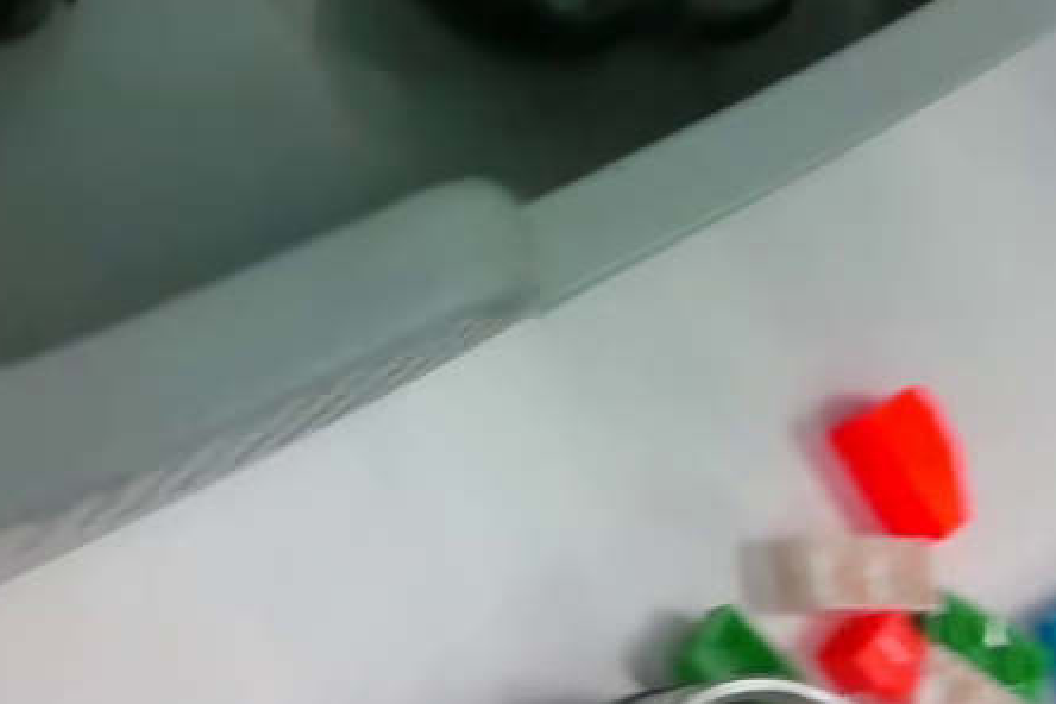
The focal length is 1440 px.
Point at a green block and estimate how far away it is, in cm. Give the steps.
Position in the image: (962, 626)
Edge pixels: (940, 611), (1048, 680)
Apparent size = √((1048 − 940)² + (680 − 611)²) = 128 px
Physical size ≈ 2.9 cm
Distance from the camera = focal length × physical size / apparent size = 1440 × 2.9 / 128 = 32.6 cm
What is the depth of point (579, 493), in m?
0.311
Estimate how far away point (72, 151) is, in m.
0.299
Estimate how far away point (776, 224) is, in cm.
35.6
